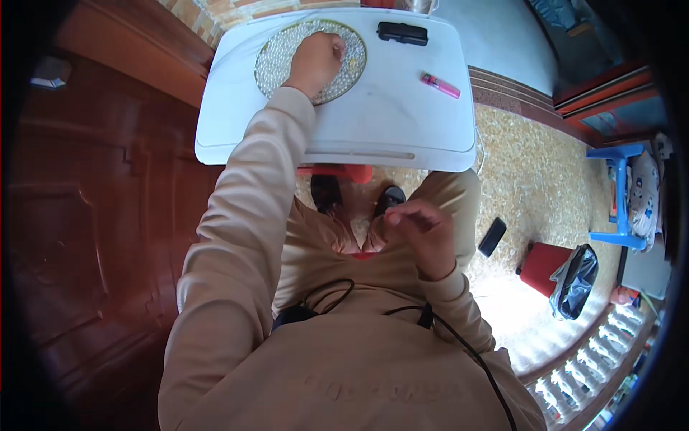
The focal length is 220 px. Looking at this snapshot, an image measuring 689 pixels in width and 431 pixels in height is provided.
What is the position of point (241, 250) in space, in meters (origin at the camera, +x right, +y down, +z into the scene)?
(-0.108, 0.043, 0.213)

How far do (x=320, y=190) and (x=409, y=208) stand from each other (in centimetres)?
57.3

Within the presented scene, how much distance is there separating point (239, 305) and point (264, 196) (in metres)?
0.122

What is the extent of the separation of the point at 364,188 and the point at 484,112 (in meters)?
0.688

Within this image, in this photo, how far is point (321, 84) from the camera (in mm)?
275

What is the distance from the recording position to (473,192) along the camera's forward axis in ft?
1.360

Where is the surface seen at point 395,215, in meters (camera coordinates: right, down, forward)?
(0.066, 0.007, 0.275)

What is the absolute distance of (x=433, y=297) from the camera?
0.932 ft

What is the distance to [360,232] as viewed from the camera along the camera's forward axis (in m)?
0.879

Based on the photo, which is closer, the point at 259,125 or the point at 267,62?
the point at 259,125

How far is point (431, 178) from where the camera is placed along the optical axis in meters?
0.488

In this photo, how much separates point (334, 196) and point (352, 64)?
0.532 metres

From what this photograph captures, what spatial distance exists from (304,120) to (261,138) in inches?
2.63

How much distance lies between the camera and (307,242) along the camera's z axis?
0.489m

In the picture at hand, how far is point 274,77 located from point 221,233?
326 mm

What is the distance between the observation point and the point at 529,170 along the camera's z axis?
78.9 centimetres

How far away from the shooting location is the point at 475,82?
2.592ft

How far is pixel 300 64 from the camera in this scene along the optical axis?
0.265m

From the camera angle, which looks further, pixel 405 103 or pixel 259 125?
pixel 405 103

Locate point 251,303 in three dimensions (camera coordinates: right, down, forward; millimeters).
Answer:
(-92, 93, 193)
